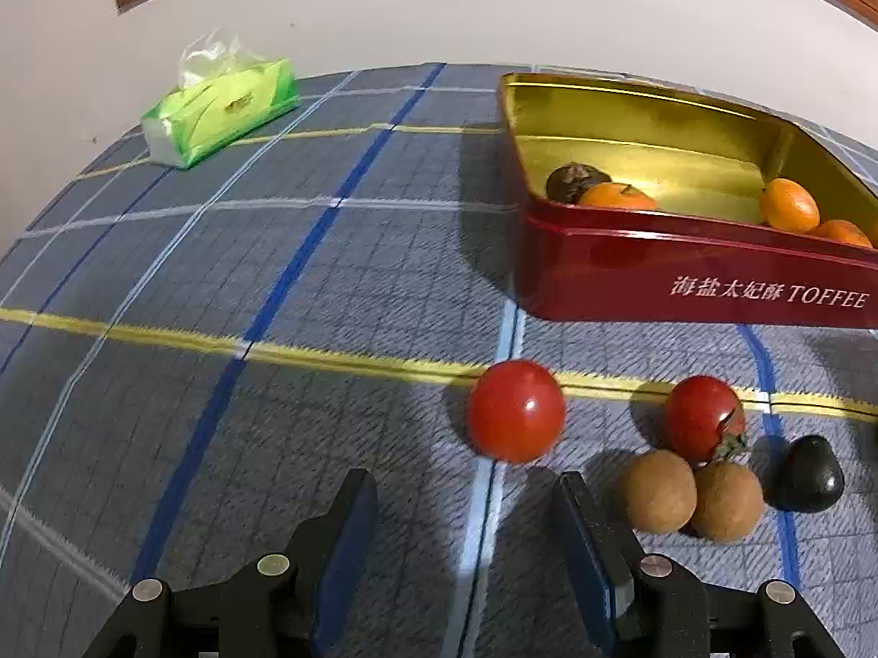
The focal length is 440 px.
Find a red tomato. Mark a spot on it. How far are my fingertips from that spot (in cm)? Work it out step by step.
Where the fingertips would meet: at (461, 480), depth ≈ 13.1 cm
Red tomato: at (516, 409), depth ≈ 11.8 cm
Ahead = object depth - fingertip depth = 11.8 - 13.1 = -1.3 cm
Right of the fingertips ≈ 1.5 cm
Down from the fingertips ≈ -2.3 cm
Total distance = √(ahead² + right² + down²) = √((-1.3)² + 1.5² + (-2.3)²) = 3.0 cm
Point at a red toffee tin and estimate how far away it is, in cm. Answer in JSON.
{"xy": [711, 282], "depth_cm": 15.0}
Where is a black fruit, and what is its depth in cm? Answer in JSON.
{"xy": [812, 474], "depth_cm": 10.5}
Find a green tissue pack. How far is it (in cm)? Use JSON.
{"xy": [220, 110], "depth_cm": 28.5}
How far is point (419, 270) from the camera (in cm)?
19.1
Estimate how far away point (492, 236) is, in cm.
20.6
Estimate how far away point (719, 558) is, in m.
0.11
